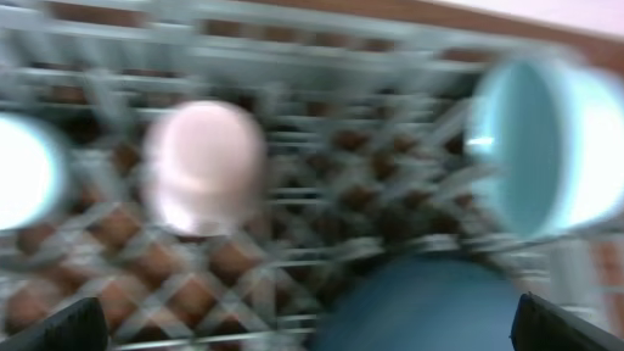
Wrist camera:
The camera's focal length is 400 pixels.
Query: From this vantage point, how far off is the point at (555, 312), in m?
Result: 0.077
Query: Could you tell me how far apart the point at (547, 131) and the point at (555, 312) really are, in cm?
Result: 19.2
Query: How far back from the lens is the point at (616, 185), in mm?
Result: 218
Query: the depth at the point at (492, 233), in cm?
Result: 36.2
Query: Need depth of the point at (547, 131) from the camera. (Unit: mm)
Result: 236
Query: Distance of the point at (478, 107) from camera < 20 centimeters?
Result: No
